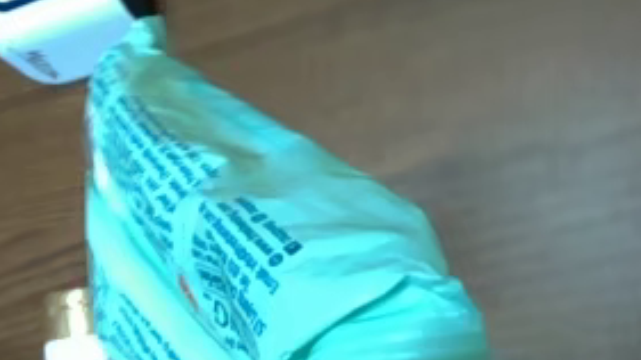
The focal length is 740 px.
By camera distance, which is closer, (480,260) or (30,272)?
(480,260)

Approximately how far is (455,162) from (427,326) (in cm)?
29.2

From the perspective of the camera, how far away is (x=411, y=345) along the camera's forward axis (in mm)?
90

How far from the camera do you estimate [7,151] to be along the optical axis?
47.4 centimetres

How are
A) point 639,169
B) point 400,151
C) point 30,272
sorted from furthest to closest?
point 30,272 > point 400,151 > point 639,169

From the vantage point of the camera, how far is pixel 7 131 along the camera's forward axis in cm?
47.7

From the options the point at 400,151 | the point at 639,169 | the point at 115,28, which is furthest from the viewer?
the point at 115,28

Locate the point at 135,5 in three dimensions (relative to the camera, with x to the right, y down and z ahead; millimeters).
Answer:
(-106, -100, 423)

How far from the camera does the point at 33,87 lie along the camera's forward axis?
1.569ft

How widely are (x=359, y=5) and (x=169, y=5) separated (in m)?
0.123

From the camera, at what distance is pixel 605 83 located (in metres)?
0.361

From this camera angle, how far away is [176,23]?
1.477 ft

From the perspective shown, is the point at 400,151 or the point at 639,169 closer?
the point at 639,169

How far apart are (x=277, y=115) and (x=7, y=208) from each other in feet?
0.621

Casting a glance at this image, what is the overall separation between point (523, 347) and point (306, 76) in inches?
7.20

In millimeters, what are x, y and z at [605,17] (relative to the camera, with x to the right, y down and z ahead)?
(141, -81, 367)

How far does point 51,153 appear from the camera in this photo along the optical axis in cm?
46.3

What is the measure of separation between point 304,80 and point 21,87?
7.84 inches

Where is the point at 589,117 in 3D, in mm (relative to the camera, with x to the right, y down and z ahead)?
(130, -30, 360)

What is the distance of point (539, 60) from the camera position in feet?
1.225

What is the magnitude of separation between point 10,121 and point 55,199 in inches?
2.68

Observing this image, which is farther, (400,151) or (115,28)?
(115,28)

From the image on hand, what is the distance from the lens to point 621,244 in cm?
34.4
